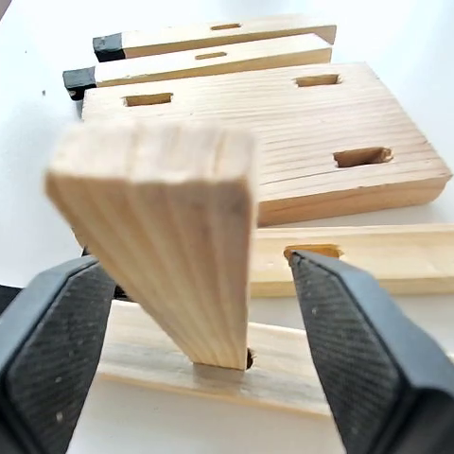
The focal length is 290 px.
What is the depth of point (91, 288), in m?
0.078
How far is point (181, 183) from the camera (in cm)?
4.0
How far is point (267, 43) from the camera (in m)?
0.256
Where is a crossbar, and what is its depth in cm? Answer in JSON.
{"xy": [168, 228], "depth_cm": 4.8}
